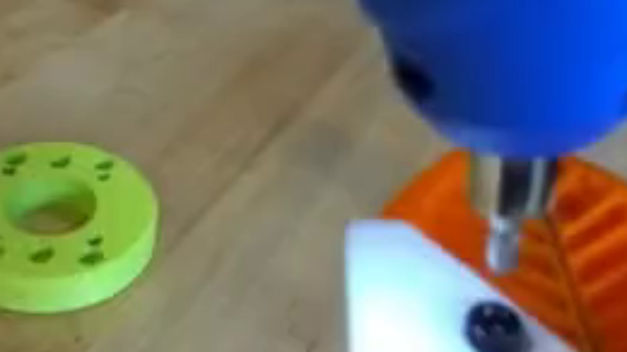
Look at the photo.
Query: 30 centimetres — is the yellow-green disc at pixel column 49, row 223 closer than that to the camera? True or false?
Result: False
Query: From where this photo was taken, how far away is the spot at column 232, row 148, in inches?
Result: Roughly 18 inches
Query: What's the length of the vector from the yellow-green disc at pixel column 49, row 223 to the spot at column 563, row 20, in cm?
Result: Roughly 33 centimetres
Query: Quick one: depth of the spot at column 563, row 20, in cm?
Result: Roughly 8 centimetres
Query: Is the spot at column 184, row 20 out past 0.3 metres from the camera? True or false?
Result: True
